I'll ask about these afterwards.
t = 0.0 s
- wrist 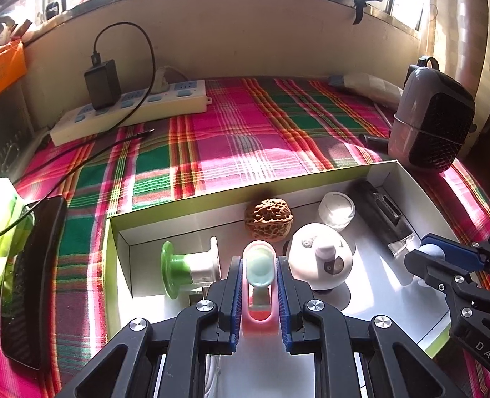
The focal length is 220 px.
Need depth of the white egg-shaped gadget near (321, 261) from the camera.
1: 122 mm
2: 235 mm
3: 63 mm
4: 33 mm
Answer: 1
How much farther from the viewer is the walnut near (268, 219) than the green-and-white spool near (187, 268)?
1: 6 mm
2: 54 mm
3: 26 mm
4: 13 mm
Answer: 3
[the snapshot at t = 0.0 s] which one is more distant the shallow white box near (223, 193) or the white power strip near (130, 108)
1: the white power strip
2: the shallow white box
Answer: 1
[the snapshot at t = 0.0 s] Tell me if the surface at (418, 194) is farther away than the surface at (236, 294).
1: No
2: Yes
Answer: 2
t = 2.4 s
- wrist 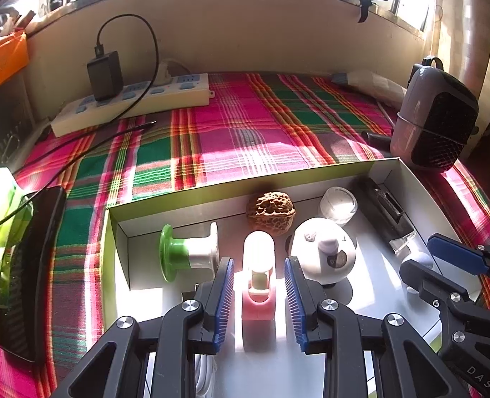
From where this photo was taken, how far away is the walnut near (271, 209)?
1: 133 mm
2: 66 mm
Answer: 1
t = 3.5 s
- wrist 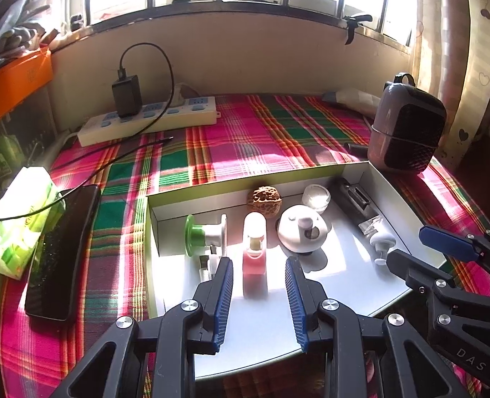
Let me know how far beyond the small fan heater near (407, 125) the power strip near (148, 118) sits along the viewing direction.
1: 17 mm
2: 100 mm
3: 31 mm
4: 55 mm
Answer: 2
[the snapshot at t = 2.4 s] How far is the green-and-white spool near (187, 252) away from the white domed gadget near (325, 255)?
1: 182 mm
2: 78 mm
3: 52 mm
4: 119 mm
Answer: 2
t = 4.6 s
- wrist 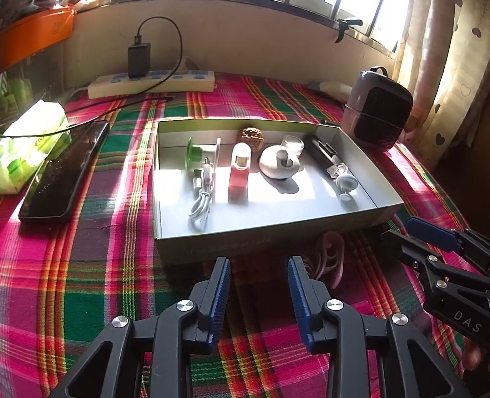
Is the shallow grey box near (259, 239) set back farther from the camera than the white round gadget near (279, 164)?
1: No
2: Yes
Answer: 1
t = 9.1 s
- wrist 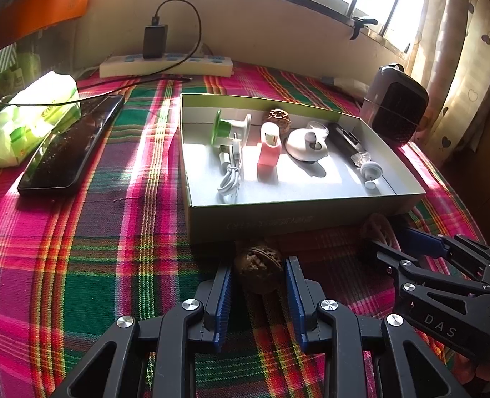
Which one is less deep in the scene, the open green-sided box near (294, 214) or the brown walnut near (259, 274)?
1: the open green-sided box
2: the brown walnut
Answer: 2
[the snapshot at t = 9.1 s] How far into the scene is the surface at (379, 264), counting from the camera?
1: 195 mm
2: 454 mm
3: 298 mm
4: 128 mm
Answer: 4
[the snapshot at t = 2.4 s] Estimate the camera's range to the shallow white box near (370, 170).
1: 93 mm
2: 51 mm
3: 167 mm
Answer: 3
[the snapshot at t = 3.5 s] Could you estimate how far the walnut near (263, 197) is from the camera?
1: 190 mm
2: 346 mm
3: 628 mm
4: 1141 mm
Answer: 1
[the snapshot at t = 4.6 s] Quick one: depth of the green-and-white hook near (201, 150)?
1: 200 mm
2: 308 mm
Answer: 1
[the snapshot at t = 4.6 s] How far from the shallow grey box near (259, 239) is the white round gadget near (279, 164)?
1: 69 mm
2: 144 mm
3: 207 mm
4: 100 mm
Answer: 4
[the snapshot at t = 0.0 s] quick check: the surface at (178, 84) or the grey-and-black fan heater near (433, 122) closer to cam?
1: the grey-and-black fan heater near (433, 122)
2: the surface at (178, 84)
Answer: 1
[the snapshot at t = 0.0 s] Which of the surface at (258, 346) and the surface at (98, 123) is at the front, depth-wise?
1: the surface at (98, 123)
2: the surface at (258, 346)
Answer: 2
